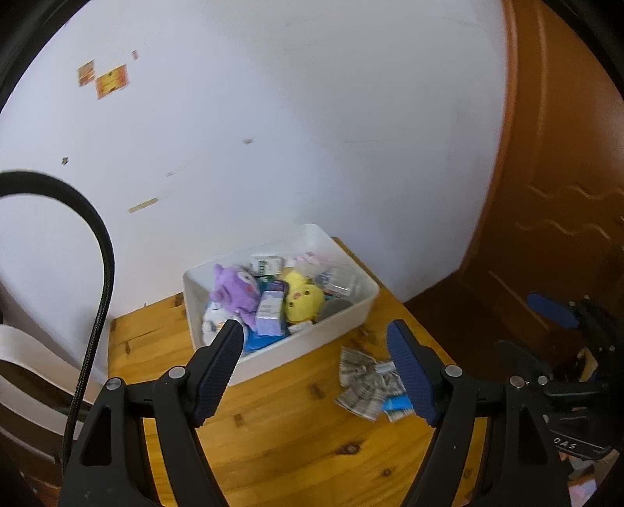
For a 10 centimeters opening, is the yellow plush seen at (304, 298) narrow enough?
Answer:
yes
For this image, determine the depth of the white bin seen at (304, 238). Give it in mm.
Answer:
approx. 500 millimeters
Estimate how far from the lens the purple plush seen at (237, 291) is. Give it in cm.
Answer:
approx. 37.6 centimeters
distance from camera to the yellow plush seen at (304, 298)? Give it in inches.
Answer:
approx. 16.1 inches
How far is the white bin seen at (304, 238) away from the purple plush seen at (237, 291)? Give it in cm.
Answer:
approx. 18.9 centimeters
